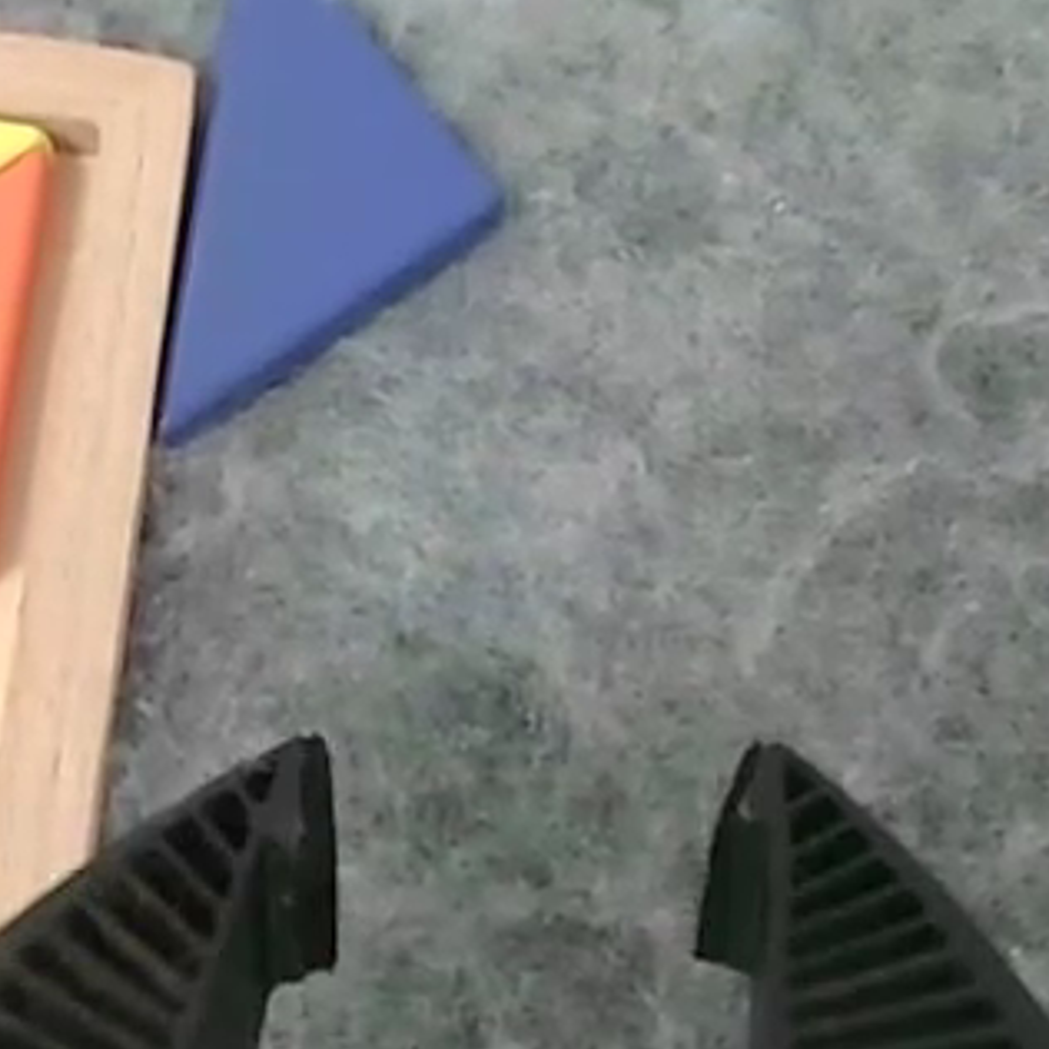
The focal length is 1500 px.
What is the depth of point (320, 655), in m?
0.17
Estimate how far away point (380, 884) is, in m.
0.16
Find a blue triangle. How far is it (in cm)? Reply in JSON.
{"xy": [303, 170], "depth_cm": 17.1}
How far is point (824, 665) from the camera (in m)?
0.17
